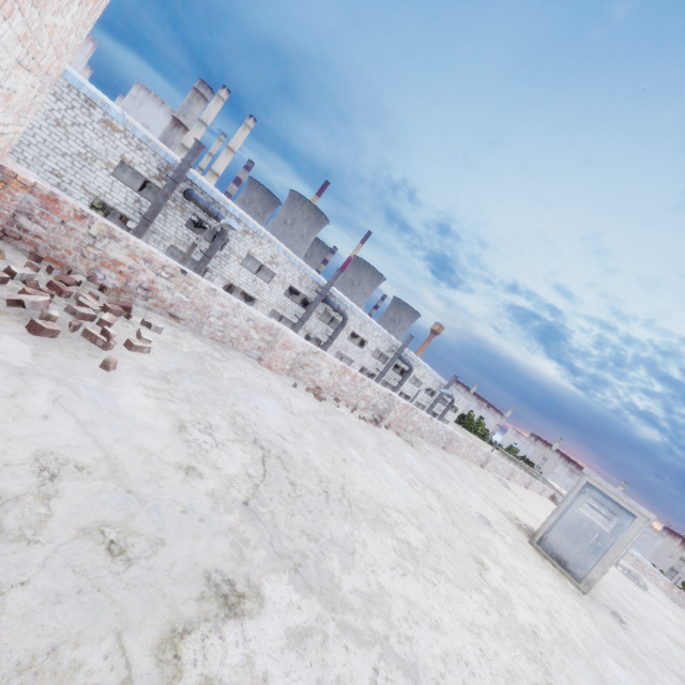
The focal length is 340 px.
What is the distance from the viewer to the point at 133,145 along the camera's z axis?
1920 cm

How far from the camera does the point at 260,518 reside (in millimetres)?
2736

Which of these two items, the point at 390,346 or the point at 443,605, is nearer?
the point at 443,605

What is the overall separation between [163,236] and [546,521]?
24.2m

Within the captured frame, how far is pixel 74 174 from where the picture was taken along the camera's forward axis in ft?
60.6

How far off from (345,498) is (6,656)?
10.3ft

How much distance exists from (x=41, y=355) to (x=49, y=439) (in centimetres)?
97

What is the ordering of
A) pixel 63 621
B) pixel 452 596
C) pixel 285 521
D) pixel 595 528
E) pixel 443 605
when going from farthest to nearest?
pixel 595 528
pixel 452 596
pixel 443 605
pixel 285 521
pixel 63 621

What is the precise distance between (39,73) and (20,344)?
2.26 metres

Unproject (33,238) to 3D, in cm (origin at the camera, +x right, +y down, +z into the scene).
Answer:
(-373, -126, 413)

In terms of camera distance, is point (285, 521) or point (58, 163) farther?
point (58, 163)

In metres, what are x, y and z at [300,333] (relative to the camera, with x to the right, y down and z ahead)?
(-3.88, -0.83, 31.42)

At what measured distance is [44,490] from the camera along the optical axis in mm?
1806

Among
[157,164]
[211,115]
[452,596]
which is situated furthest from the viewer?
[211,115]

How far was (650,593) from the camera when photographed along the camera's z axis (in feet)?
54.2

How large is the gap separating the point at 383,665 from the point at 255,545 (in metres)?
1.15

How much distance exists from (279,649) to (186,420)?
2.02 metres

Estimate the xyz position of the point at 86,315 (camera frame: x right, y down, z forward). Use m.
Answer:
(-2.70, -0.29, 3.61)

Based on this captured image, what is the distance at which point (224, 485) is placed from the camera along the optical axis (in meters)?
2.80

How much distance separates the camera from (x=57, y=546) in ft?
5.31

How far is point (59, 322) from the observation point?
3283mm

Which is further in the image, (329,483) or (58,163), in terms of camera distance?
(58,163)

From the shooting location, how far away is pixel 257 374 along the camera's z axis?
5953 millimetres
